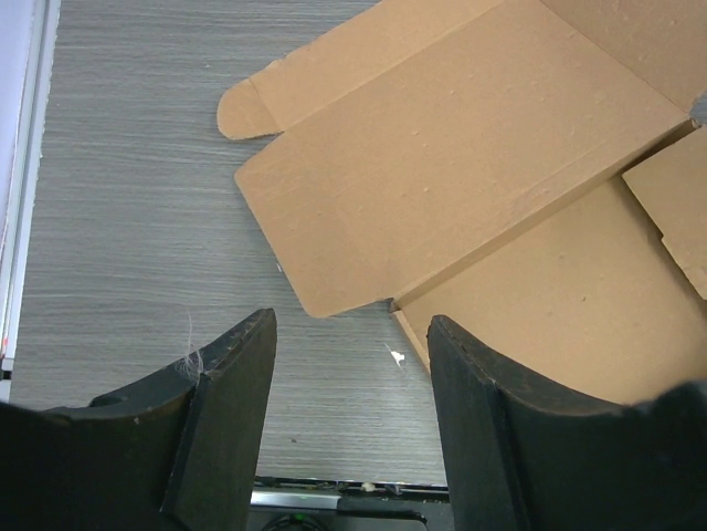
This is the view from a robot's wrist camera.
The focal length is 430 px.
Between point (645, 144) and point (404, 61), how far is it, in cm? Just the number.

21.0

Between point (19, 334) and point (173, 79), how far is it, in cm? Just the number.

25.7

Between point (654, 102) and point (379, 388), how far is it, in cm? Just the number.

32.3

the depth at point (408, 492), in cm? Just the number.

33.9

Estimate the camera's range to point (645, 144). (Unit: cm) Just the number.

34.6

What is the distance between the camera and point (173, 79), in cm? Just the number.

38.3

